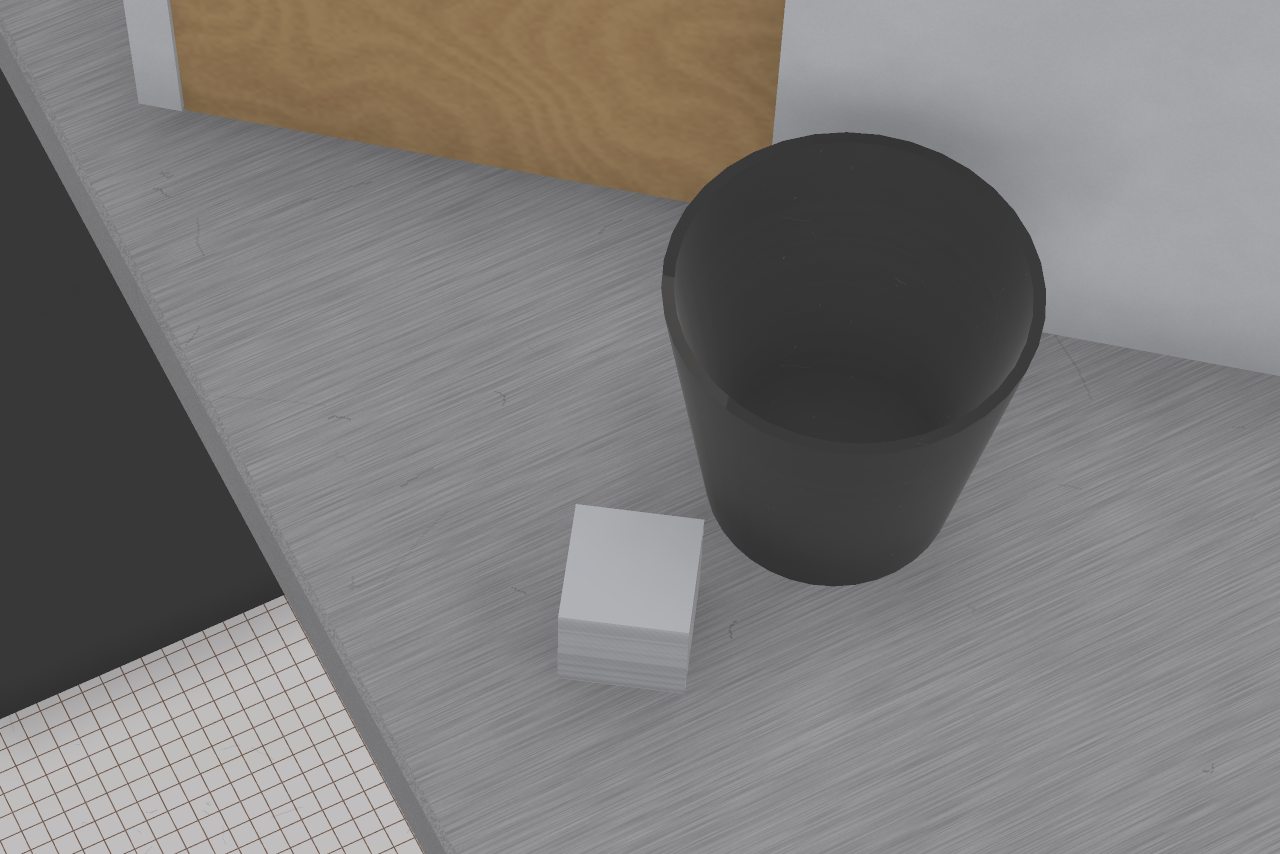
<question>Estimate the camera's range to the cup seen at 846,346. (in inches)</question>
<answer>38.4 inches</answer>
<question>How far away from the viewer does the block seen at 629,598 sit, in inches?</question>
<answer>36.1 inches</answer>
<question>Along the viewing direction, how far away is the point at 1267,334, in inches?</question>
<answer>38.4 inches</answer>
<question>Estimate the distance from the camera to the point at 1263,60. (in inches)</question>
<answer>34.7 inches</answer>
<question>Depth estimate for the point at 616,578, please. (in inches)</question>
<answer>36.2 inches</answer>
<question>I'd like the distance from the camera to the point at 1264,107. (in inches)</question>
<answer>35.3 inches</answer>
<question>How much distance separates the camera from the point at 147,13, in inches?</question>
<answer>38.6 inches</answer>
<question>Find the depth of the point at 202,507. (in inches)</question>
<answer>75.0 inches</answer>
